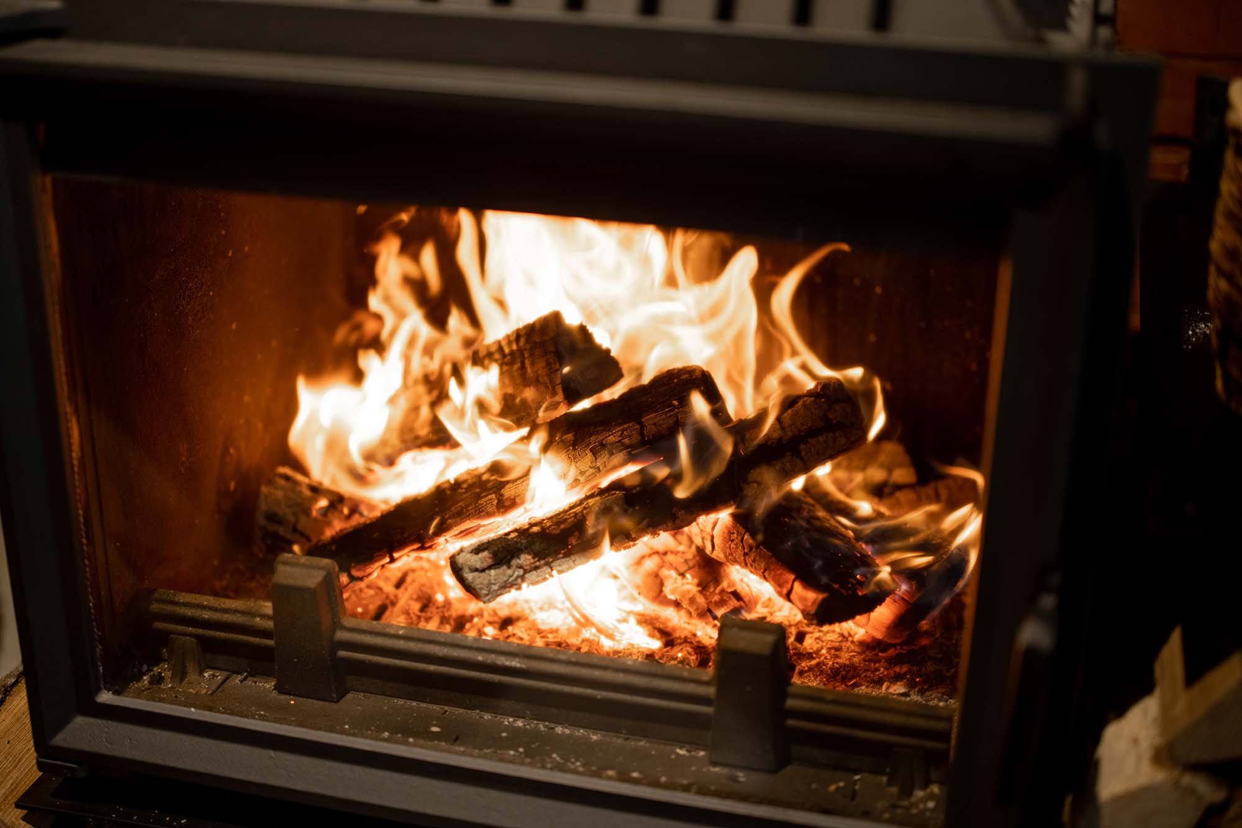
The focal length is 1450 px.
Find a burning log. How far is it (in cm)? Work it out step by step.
Pixel: (658, 491)
Endpoints: (461, 581), (859, 413)
Size in pixels = √((859 − 461)² + (581 − 413)²) = 432 px
Real size ≈ 23.9 cm
Depth = focal length × real size / size in pixels = 1450 × 23.9 / 432 = 80.2 cm
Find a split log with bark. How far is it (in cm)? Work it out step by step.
Pixel: (509, 481)
Endpoints: (308, 552), (714, 385)
Size in pixels = √((714 − 308)² + (552 − 385)²) = 439 px
Real size ≈ 24.8 cm
Depth = focal length × real size / size in pixels = 1450 × 24.8 / 439 = 81.9 cm
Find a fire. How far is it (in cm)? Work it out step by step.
Pixel: (642, 334)
Endpoints: (299, 378), (980, 478)
Size in pixels = √((980 − 299)² + (478 − 378)²) = 688 px
Real size ≈ 43.7 cm
Depth = focal length × real size / size in pixels = 1450 × 43.7 / 688 = 92.1 cm
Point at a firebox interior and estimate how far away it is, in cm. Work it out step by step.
Pixel: (283, 311)
Endpoints: (67, 386), (983, 349)
Size in pixels = √((983 − 67)² + (386 − 349)²) = 917 px
Real size ≈ 54.9 cm
Depth = focal length × real size / size in pixels = 1450 × 54.9 / 917 = 86.8 cm
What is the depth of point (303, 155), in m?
0.66
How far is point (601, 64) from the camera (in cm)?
61.8
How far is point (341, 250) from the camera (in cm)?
100.0
